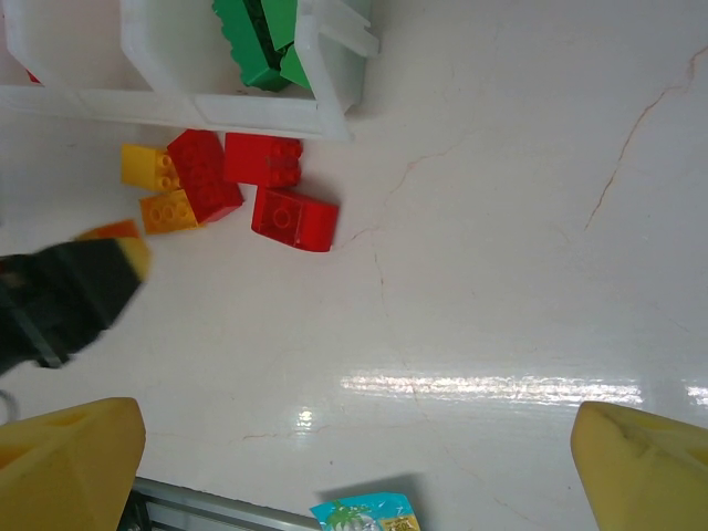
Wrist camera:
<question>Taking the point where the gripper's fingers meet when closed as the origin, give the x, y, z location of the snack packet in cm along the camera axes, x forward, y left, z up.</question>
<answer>(20.9, -2.1, -13.9)</answer>
